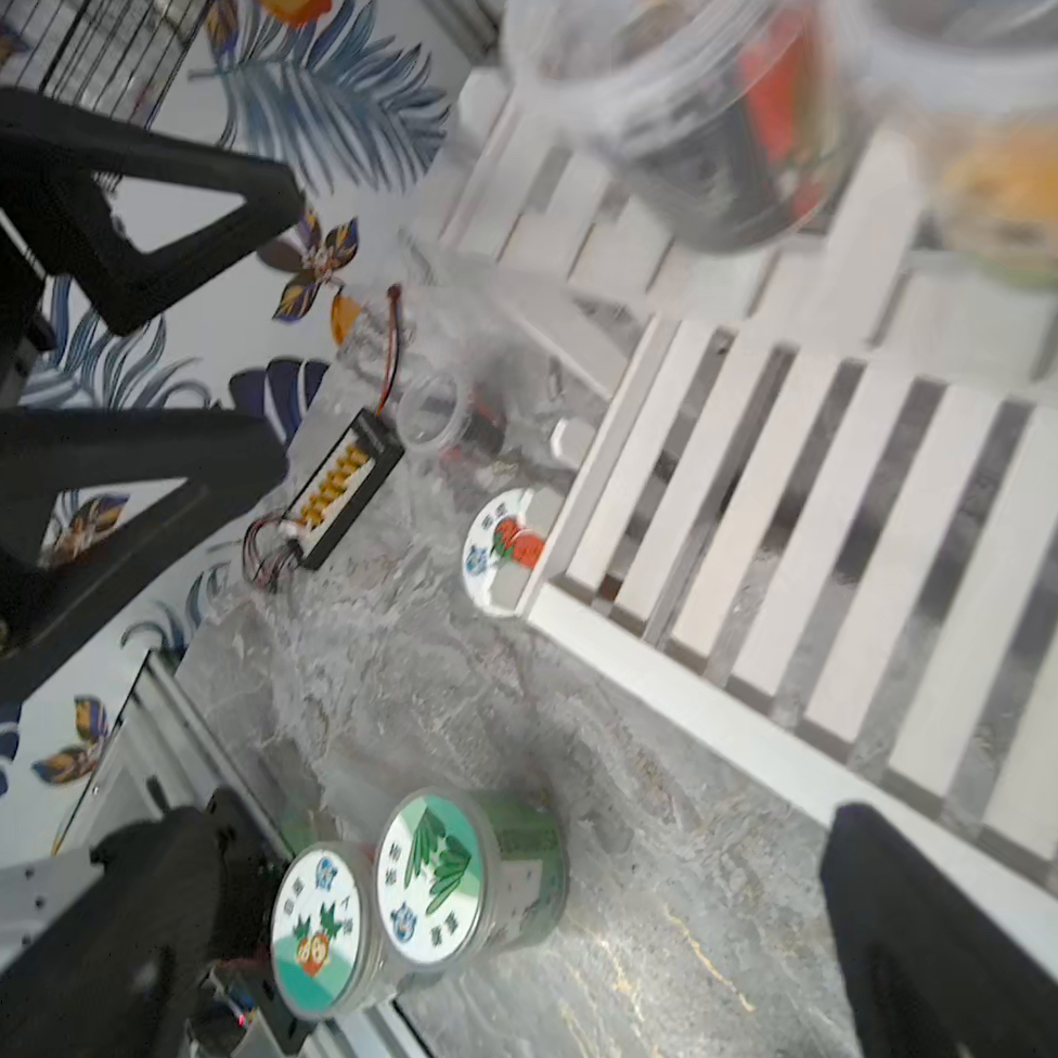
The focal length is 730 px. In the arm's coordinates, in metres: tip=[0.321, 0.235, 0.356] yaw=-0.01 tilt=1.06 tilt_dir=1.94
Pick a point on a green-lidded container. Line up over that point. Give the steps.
Green-lidded container: at (468, 849)
Going straight down, the gripper lands at: (917, 851)
Gap right in the image: about -0.211 m
Gap up in the image: about -0.002 m
Image right, in the arm's axes = (cos(yaw), sin(yaw)) = (cos(-0.01), sin(-0.01)) = (1.000, -0.010)
Image up, in the arm's axes = (-sin(yaw), cos(yaw)) = (0.010, 1.000)
Move = gap right * image right + gap up * image up = -0.211 * (1.000, -0.010) + (-0.002) * (0.010, 1.000) = (-0.211, 0.000) m
Target = tip + move = (0.321, 0.235) + (-0.211, 0.000) = (0.110, 0.235) m
Length of the move = sqrt((-0.211)^2 + 0.000^2) = 0.211 m
Lined up before the move (within 0.02 m)? 0.211 >= 0.02, so no
